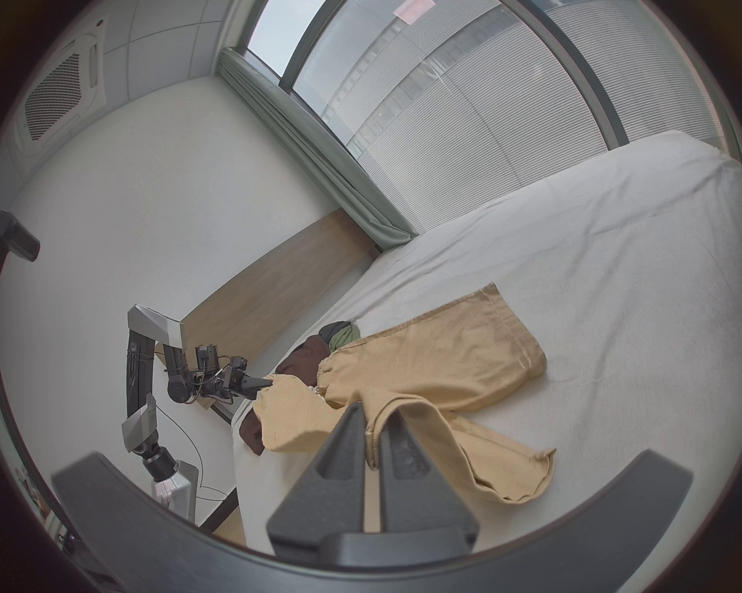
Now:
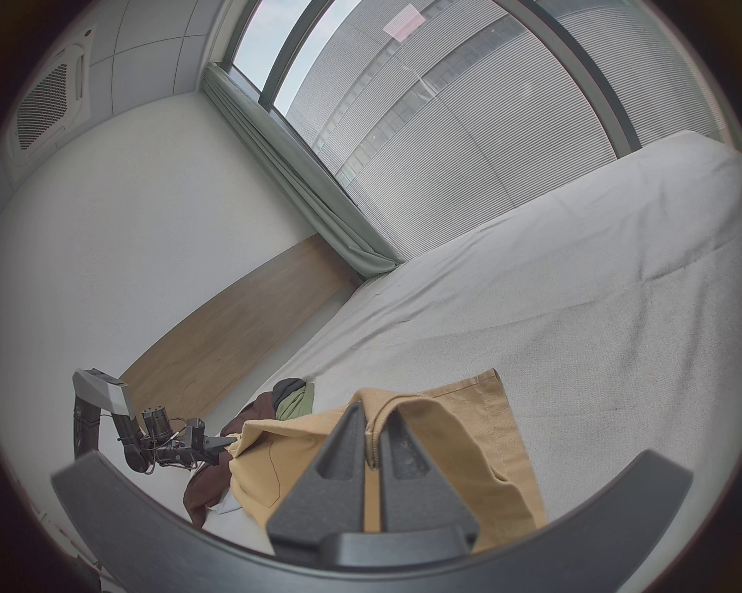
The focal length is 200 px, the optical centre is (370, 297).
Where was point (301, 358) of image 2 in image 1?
[339, 310]
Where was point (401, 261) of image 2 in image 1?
[416, 234]
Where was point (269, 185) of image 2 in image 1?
[292, 163]
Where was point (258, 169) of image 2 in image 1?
[280, 149]
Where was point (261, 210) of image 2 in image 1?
[286, 187]
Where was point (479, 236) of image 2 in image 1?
[484, 211]
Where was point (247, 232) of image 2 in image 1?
[276, 207]
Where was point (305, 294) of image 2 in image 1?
[331, 262]
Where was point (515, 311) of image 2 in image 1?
[507, 257]
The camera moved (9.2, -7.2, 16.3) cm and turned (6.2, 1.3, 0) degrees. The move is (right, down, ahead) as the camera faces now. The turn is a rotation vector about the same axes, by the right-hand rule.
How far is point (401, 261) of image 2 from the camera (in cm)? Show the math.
Same point in image 1: (416, 234)
Lens distortion: small
Without the rotation = (416, 234) rotated by (-6.2, -1.3, 0) degrees = (410, 257)
Shift in x = 410 − 401 = 9 px, too small to triangulate
Depth by eye ≈ 118.9 cm
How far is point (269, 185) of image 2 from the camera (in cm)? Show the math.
Same point in image 1: (292, 163)
Lens distortion: too large to triangulate
Depth by eye ≈ 121.0 cm
